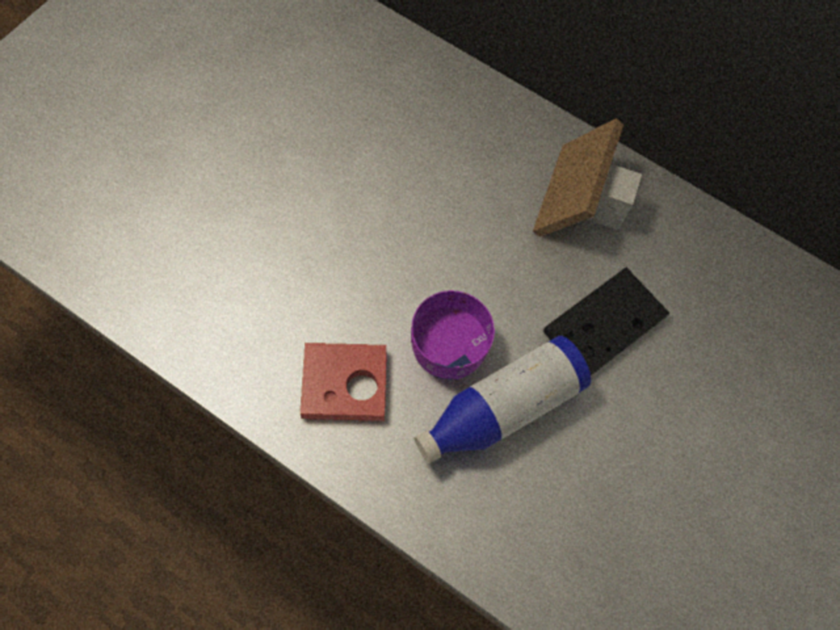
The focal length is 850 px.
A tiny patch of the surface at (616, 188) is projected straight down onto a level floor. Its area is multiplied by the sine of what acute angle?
90 degrees
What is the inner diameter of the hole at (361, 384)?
0.033 m
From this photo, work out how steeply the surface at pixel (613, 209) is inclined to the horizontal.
90 degrees
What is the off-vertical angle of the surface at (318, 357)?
90 degrees
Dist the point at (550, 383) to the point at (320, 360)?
0.239 m
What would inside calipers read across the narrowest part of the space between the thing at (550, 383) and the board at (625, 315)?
0.007 m
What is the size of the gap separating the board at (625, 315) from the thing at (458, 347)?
0.063 m
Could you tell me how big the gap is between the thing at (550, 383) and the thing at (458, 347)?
0.017 m
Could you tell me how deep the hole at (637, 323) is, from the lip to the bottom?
0.012 m
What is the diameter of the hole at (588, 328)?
0.014 m
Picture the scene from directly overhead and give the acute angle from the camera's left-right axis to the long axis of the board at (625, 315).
38 degrees
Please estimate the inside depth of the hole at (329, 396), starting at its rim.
0.007 m
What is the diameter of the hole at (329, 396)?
0.013 m
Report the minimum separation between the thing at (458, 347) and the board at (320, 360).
0.026 m
